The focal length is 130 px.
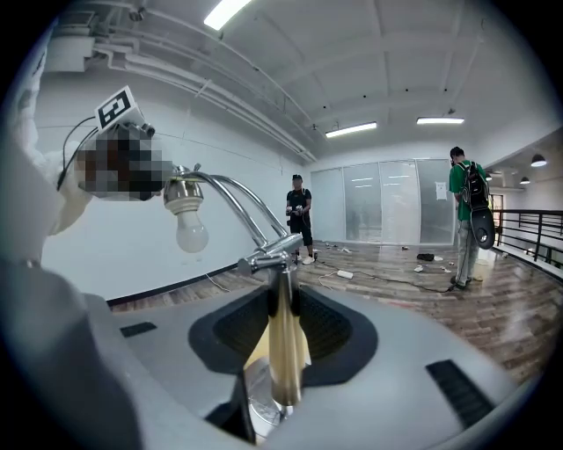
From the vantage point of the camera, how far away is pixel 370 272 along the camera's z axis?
186.0 centimetres

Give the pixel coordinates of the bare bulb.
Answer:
[191, 229]

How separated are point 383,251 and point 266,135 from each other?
4.265m

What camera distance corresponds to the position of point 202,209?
76.66 inches

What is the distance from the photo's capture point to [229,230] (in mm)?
2341

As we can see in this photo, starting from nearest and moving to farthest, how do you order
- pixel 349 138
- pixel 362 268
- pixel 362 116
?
pixel 362 268, pixel 362 116, pixel 349 138

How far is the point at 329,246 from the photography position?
12.158ft

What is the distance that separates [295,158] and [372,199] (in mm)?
2875

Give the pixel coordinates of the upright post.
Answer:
[283, 338]

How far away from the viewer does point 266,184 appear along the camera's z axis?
320.4 cm

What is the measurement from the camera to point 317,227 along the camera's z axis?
15.389ft

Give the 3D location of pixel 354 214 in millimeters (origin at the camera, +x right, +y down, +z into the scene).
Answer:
(2245, -207, 3887)

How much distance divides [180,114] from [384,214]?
5263mm

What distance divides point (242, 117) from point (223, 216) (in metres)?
1.973

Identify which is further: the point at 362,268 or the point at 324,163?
the point at 324,163

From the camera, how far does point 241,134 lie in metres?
2.544

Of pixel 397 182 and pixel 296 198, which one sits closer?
pixel 296 198

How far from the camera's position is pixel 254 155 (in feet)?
9.439

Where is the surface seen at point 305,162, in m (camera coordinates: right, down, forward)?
(0.872, -2.302, 4.826)
